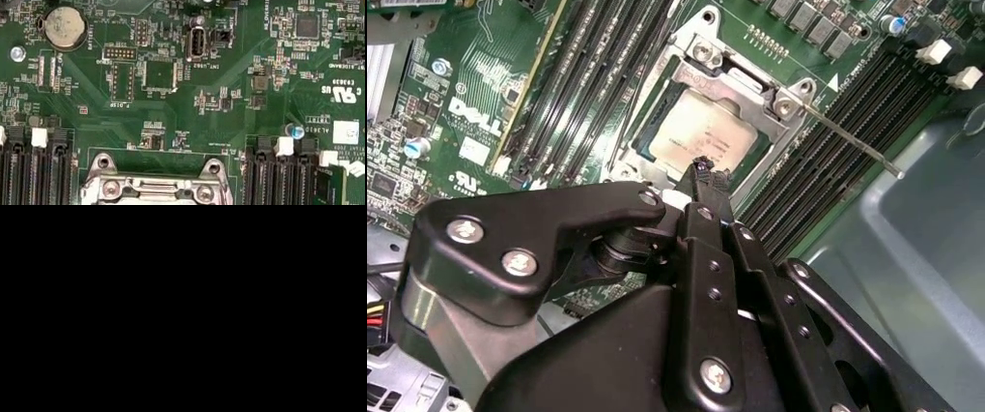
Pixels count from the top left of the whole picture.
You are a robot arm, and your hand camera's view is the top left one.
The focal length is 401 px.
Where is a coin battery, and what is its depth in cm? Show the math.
Position in the image: (64, 25)
Edge pixels: (49, 12), (79, 41)
Size in the image = √((79 - 49)² + (41 - 12)²) = 42 px
Real size ≈ 2.1 cm
Distance = focal length · real size / size in the image = 401 · 2.1 / 42 = 20.1 cm
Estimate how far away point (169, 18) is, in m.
0.203
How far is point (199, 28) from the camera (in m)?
0.190
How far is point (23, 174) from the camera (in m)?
0.198
